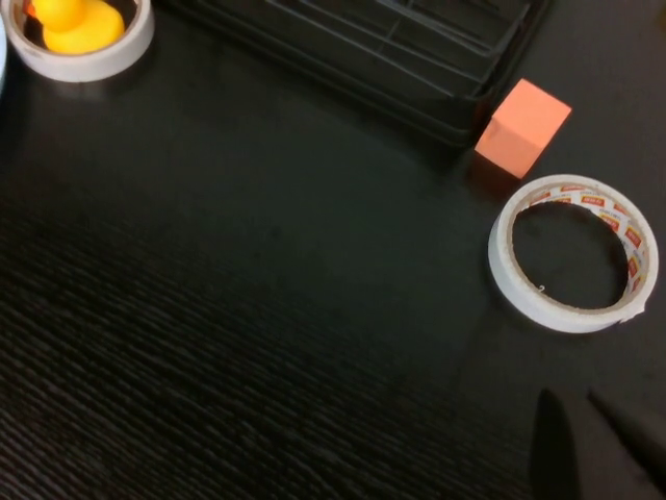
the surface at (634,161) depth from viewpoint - 42.3 centimetres.
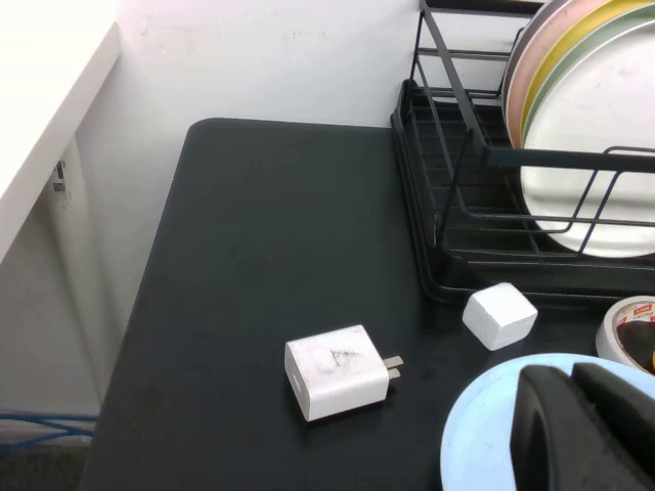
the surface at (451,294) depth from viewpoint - 46.9 centimetres.
